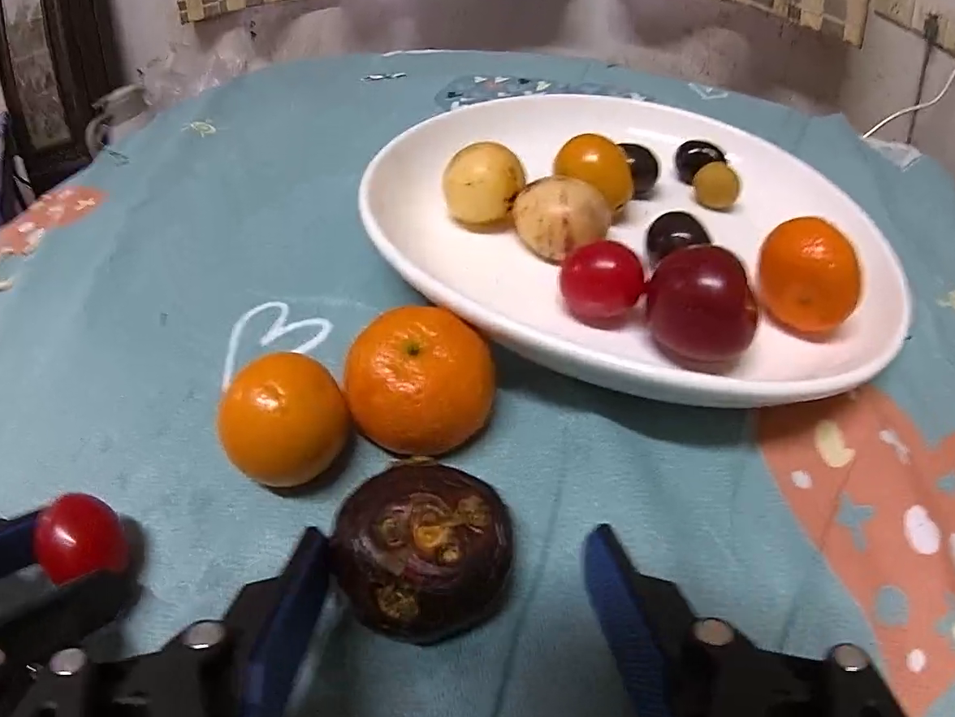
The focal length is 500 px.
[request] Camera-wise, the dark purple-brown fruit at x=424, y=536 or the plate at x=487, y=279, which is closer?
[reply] the dark purple-brown fruit
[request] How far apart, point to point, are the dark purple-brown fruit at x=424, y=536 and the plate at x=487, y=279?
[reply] 12 cm
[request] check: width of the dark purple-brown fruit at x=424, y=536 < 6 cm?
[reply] yes
